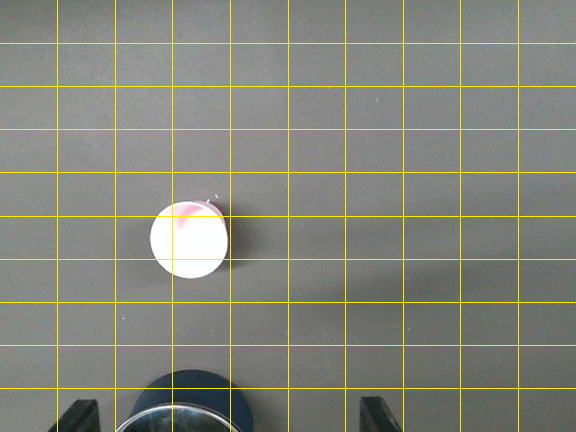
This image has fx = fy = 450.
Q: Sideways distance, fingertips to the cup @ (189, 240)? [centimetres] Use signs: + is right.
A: -6.0
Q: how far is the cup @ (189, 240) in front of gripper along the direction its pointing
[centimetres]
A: 28.9
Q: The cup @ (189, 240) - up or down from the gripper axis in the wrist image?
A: up
